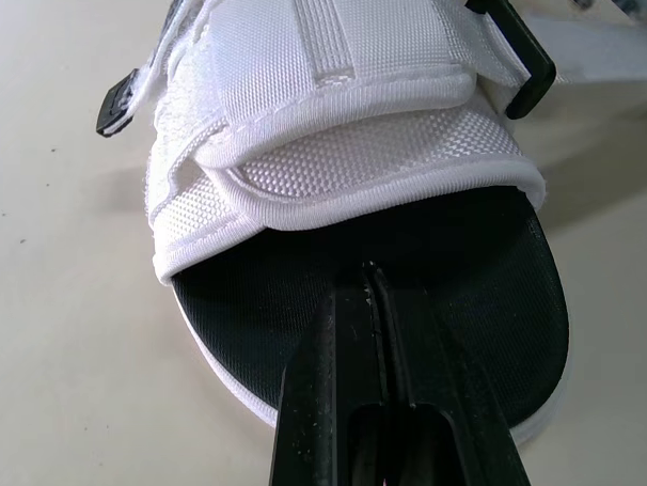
Query: More than 20 centimetres between the camera and the spot at pixel (79,468)? (yes/no)
Result: No
Query: Seen from the camera, which is farther off, the spot at pixel (318,32) or the spot at pixel (170,89)?
Result: The spot at pixel (170,89)
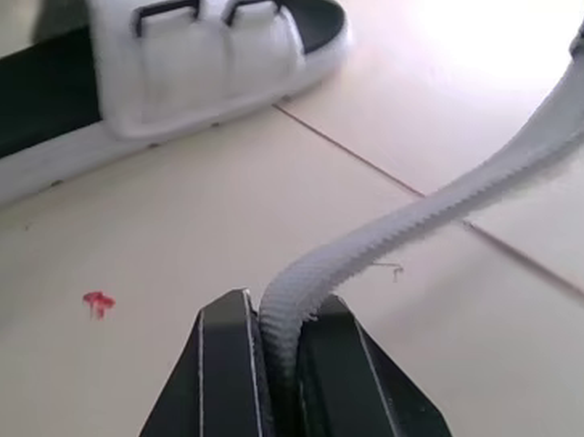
Query: More than 5 centimetres between the camera and the spot at pixel (271,351)? (yes/no)
Result: Yes
Query: Seen from the camera, which is farther off, the spot at pixel (26,227) or the spot at pixel (193,130)?
Result: The spot at pixel (193,130)
